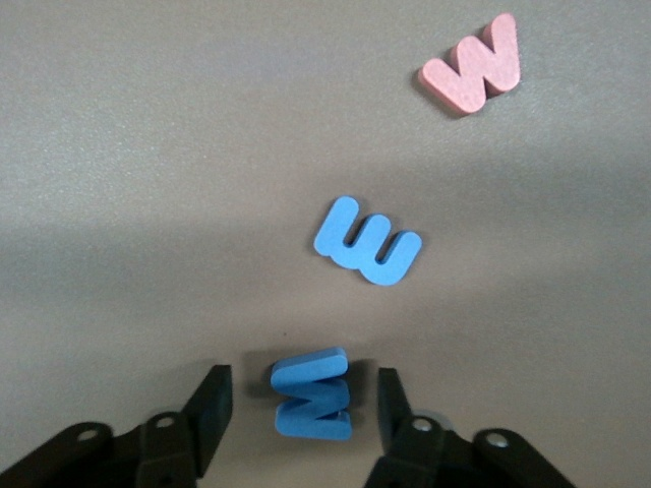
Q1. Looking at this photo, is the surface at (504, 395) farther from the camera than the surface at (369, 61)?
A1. Yes.

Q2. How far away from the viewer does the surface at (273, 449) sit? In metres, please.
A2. About 0.171 m.

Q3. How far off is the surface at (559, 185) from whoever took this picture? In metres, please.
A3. About 0.152 m.

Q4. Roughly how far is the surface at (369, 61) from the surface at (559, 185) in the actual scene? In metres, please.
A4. About 0.087 m.

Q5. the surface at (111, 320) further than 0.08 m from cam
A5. Yes.

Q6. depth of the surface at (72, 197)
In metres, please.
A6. About 0.150 m.

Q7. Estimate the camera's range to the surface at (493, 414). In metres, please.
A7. About 0.170 m.

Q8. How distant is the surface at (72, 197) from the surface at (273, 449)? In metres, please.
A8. About 0.132 m.

